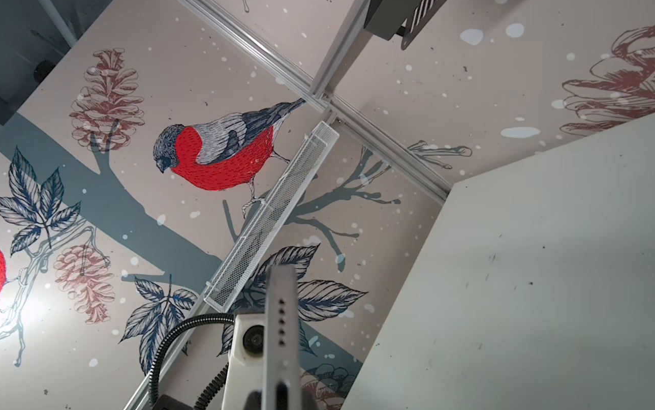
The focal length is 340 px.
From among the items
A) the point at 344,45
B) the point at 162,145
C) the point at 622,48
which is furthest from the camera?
the point at 162,145

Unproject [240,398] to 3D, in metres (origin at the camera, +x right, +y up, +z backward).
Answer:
(-0.063, -0.128, -0.234)

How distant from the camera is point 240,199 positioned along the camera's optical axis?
807 millimetres

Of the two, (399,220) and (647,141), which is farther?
(399,220)

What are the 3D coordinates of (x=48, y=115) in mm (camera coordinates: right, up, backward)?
(-634, 190, -699)

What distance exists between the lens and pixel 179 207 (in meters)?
0.760

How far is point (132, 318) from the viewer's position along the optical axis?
2.269ft

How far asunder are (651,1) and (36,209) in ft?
3.438

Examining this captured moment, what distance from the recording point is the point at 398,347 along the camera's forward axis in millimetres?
691

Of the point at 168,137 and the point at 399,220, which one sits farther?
the point at 399,220

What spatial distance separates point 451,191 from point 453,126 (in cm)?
17.6

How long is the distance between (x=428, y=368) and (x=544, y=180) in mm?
353

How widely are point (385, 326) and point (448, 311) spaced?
182 millimetres

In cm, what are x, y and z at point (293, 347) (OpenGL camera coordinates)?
(-0.8, -3.1, -7.8)

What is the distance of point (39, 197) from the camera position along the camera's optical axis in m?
0.669

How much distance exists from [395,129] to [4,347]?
970mm

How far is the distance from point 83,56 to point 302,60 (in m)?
0.521

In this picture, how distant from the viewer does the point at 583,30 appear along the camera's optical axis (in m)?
0.512

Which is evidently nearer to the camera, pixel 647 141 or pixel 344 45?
pixel 647 141

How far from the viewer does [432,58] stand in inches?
26.28

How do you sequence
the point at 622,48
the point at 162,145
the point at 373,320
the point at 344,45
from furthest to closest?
the point at 373,320
the point at 162,145
the point at 344,45
the point at 622,48

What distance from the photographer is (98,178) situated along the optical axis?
2.342ft

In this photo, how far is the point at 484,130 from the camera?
29.11 inches
